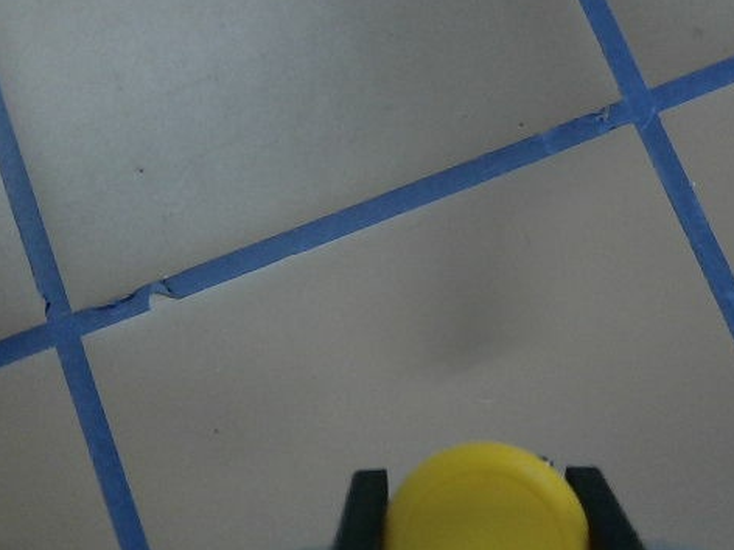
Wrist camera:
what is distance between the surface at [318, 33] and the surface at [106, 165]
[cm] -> It comes to 10.0 cm.
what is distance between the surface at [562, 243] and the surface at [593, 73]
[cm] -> It comes to 6.8 cm.
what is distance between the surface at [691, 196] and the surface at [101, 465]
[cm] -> It comes to 24.7 cm.
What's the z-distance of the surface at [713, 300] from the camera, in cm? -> Estimated at 26.1 cm.
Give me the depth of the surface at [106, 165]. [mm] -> 298 mm from the camera.
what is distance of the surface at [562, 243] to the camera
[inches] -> Roughly 10.7 in.
